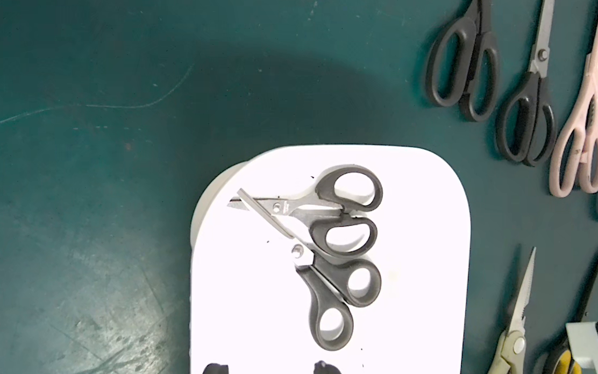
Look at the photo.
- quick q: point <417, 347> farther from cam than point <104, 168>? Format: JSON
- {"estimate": true}
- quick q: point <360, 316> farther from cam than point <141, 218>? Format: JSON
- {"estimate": true}
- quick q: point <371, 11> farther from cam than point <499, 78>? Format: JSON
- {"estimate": false}
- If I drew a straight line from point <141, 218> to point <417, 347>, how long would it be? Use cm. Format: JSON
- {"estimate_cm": 18.8}
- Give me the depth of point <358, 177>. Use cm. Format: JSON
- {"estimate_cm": 24.2}
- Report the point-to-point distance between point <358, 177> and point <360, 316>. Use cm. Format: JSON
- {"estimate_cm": 9.5}
